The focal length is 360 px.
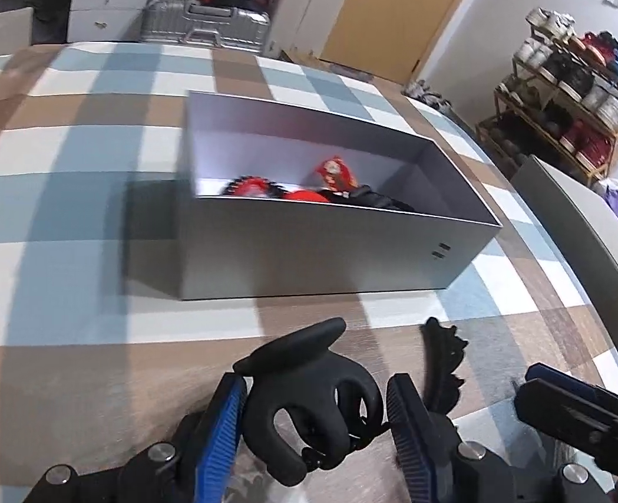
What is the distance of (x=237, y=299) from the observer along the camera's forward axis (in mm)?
179

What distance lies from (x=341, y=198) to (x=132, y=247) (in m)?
0.133

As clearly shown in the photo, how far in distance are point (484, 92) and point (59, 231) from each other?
2.252 meters

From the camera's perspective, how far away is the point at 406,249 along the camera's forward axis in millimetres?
189

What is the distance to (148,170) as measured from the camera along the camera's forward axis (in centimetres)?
22.2

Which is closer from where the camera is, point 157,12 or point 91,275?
point 91,275

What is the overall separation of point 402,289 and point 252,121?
14.0cm

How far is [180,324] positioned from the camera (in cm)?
15.8

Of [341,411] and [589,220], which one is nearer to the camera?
[341,411]

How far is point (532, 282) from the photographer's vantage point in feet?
1.003

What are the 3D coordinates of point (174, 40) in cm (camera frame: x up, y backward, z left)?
(78.5, -110.7, 49.0)

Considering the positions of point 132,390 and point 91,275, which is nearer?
point 132,390

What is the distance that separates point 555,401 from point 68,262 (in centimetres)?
22.9

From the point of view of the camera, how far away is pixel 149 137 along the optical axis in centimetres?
24.7

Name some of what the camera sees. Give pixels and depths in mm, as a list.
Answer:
- long black toothed hair clip [443,368]: 183 mm
- shoe rack [575,85]: 1049 mm
- grey open box [316,256]: 173 mm

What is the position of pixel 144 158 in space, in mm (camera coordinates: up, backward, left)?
(67, -229, 114)

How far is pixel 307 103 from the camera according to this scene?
0.382 meters

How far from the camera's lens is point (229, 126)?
20.6 centimetres
